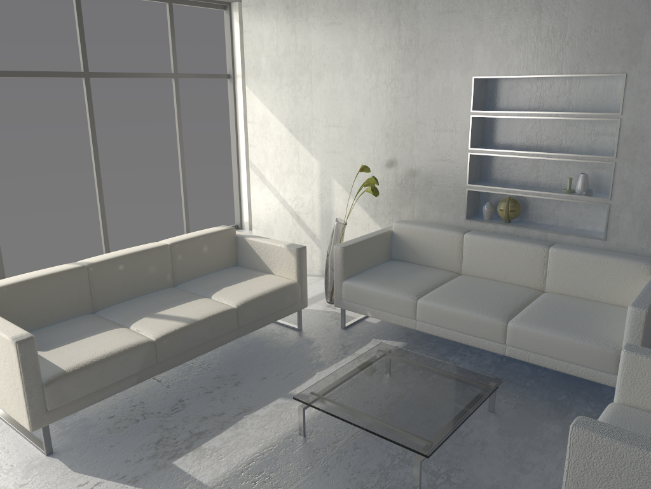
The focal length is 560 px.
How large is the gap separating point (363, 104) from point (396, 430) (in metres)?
2.71

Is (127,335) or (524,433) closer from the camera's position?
(524,433)

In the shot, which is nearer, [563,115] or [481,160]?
[563,115]

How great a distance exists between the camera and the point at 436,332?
134 inches

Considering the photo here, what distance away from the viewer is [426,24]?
3906mm

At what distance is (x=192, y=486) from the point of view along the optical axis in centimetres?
237

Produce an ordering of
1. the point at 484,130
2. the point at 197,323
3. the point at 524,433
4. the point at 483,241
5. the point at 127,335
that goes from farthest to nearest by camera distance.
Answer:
the point at 484,130
the point at 483,241
the point at 197,323
the point at 127,335
the point at 524,433

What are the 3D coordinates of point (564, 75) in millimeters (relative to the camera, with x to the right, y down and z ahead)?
(1450, -1022, 3415)

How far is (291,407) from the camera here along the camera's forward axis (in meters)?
2.96

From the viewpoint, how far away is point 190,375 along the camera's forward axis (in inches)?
130

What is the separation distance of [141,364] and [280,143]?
267cm

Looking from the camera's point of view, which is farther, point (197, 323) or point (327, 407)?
point (197, 323)

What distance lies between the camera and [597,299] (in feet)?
11.0

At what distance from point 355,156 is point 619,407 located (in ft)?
9.24

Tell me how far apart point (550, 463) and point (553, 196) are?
1.76 meters

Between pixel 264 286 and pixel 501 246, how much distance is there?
156cm

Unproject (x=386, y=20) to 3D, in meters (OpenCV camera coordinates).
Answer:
(0.44, -1.63, 4.10)

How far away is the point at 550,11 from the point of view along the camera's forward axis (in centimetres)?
339

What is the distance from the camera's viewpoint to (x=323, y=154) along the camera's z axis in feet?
15.5

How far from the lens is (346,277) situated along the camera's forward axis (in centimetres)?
381

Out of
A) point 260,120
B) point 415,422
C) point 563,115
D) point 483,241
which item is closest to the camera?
point 415,422

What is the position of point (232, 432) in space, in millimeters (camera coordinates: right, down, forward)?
(-454, 913, 2749)

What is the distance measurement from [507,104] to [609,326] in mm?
1691
